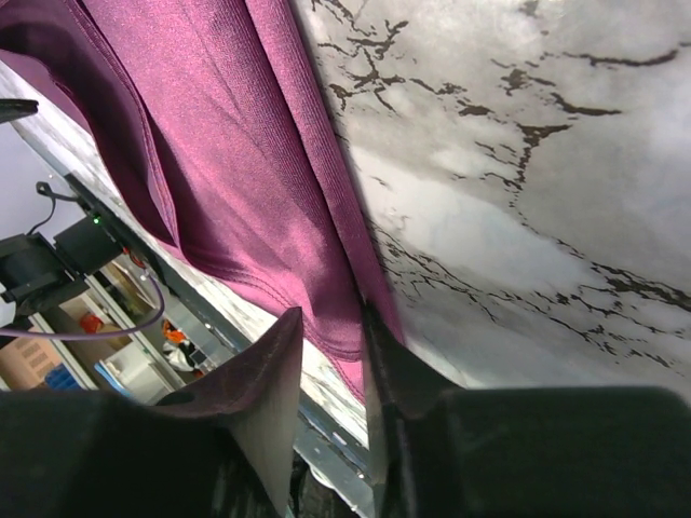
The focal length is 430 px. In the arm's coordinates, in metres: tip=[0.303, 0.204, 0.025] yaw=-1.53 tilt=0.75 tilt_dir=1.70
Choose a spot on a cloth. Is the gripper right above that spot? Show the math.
Cloth: at (195, 94)
Going straight down, the gripper lands at: (331, 317)
Offset right in the image ≈ -0.064 m
Offset up in the image ≈ 0.057 m
Image right, in the arm's axes = (cos(yaw), sin(yaw)) = (cos(-1.53), sin(-1.53)) = (0.041, -0.999)
Image up, in the arm's axes = (-sin(yaw), cos(yaw)) = (0.999, 0.041)
Move = offset right × image right + offset up × image up = -0.064 × (0.041, -0.999) + 0.057 × (0.999, 0.041) = (0.054, 0.066) m
Goal = tip + move = (0.303, 0.204) + (0.054, 0.066) = (0.357, 0.270) m
Length of the move = √(0.054² + 0.066²) = 0.085 m
Lined up (within 0.02 m)? 0.085 ≥ 0.02, so no
